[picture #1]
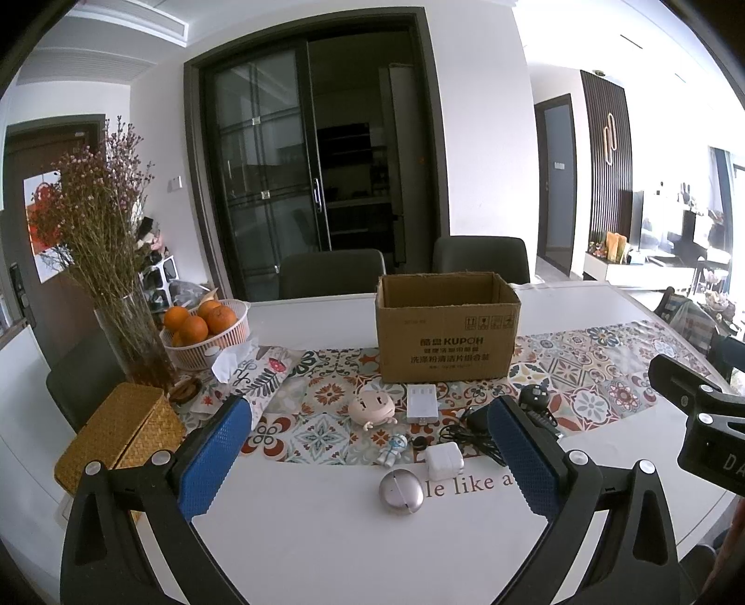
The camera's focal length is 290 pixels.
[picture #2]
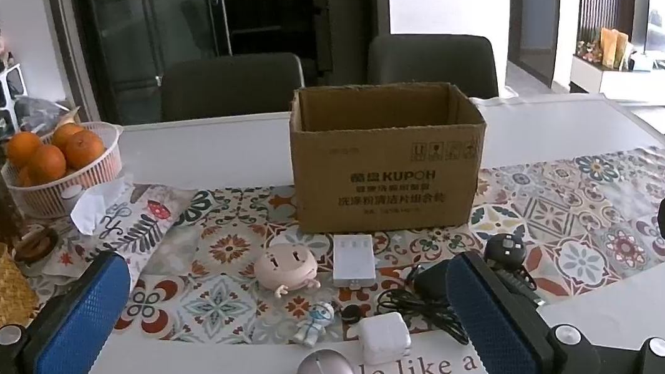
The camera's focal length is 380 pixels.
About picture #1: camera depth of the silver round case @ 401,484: 29.7 centimeters
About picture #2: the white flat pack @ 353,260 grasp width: 5.1 centimeters
